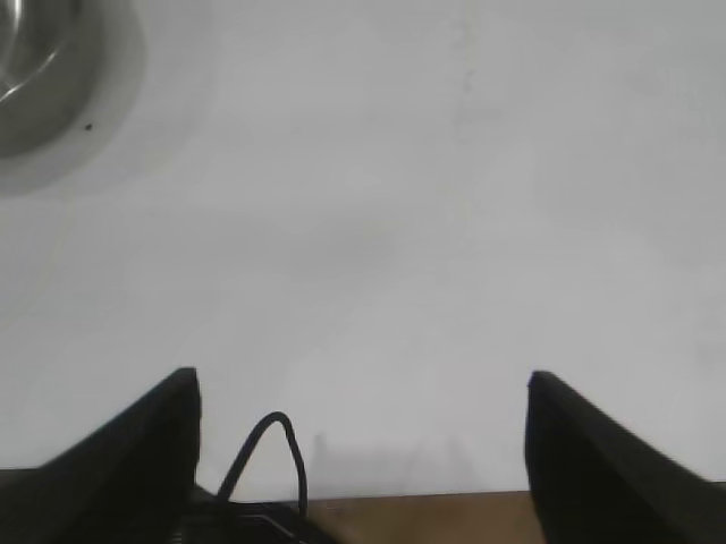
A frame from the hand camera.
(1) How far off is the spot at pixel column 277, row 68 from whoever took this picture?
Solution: 18.4 in
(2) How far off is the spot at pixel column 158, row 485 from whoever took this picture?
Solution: 3.9 in
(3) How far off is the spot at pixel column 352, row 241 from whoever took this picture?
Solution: 15.1 in
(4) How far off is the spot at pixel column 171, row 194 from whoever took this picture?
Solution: 16.0 in
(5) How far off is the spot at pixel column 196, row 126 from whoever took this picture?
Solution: 17.2 in
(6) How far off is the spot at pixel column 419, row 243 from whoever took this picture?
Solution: 15.1 in
